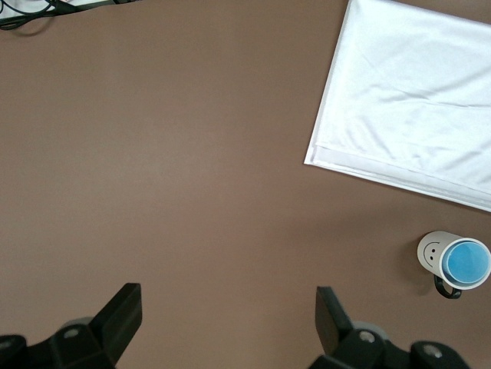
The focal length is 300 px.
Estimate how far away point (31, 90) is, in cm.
62.3
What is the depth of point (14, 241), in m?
0.643
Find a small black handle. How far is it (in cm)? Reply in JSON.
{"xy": [439, 286], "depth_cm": 61.3}
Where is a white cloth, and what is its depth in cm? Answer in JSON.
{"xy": [403, 122], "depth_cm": 60.2}
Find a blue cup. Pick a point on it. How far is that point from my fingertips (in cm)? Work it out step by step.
Where the fingertips would meet: at (229, 300), depth ~ 16.4 cm
Blue cup: at (466, 263), depth ~ 53.0 cm
Forward = object depth - fingertip depth = 53.0 - 16.4 = 36.6 cm
Right of the fingertips ~ 40.3 cm
Down from the fingertips ~ 7.3 cm
Distance = sqrt(forward**2 + right**2 + down**2) = sqrt(36.6**2 + 40.3**2 + 7.3**2) = 54.9 cm
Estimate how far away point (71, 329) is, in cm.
10.6
